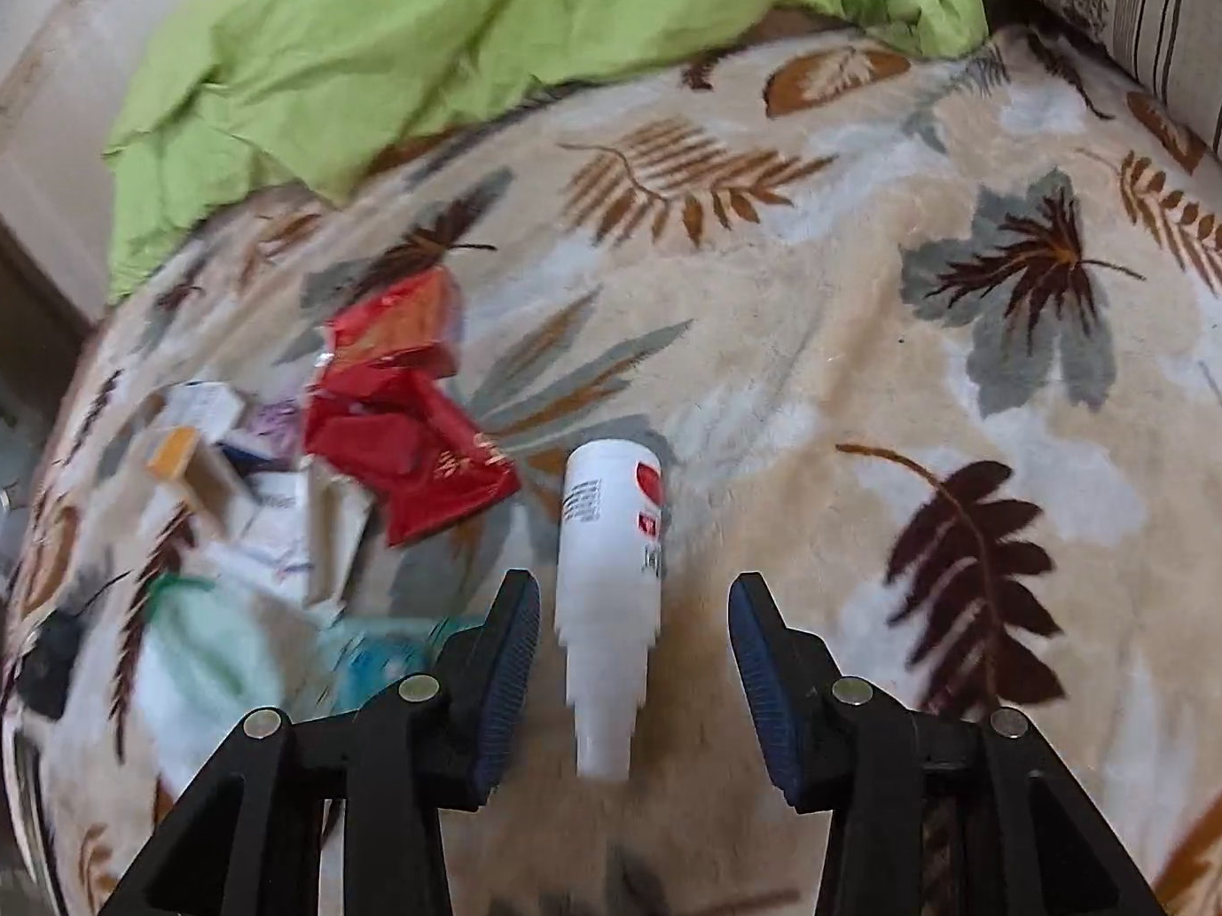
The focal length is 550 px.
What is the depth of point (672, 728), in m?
0.137
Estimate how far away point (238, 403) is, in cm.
21.4
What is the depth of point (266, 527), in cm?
19.4
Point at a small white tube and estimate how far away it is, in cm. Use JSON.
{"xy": [608, 539], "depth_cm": 15.0}
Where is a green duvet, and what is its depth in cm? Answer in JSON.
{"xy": [377, 50], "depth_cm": 32.8}
